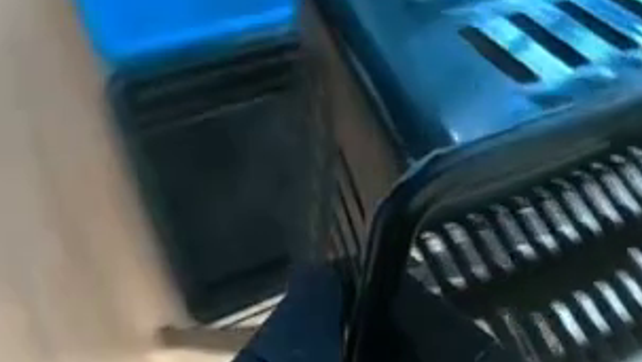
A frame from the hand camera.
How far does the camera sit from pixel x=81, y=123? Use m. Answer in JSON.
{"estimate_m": 0.379}
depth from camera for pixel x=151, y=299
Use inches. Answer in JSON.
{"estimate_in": 14.7}
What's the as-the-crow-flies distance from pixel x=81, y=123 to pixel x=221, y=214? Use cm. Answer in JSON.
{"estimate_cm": 9.4}
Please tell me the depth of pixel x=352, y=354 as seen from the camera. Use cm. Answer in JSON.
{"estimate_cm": 9.2}
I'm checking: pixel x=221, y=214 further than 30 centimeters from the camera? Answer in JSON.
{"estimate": true}
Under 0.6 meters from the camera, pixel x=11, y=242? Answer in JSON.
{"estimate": true}
